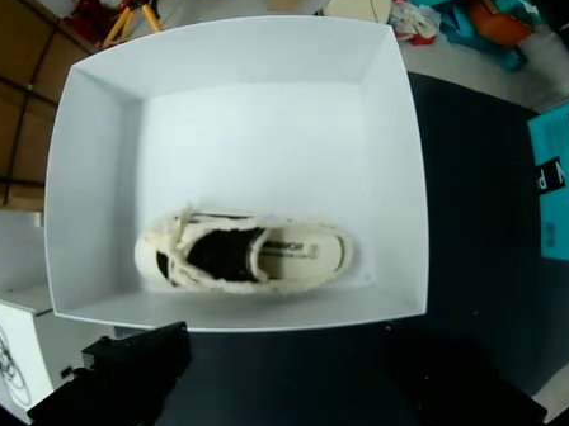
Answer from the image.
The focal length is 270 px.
<question>Which is at less depth: the shoe at pixel column 198, row 251 or the white box at pixel column 281, row 116?</question>
<answer>the shoe</answer>
<question>The shoe at pixel column 198, row 251 width (cm)? Roughly is fine.</question>
<answer>7 cm</answer>
<question>What is the distance between the shoe at pixel column 198, row 251 and the insole at pixel column 297, row 252, measured point to point (cm)? Roughly is fine.</question>
<answer>11 cm</answer>
<question>The insole at pixel column 297, row 252 is how far from the camera (cm)? Roughly is fine.</question>
<answer>31 cm</answer>
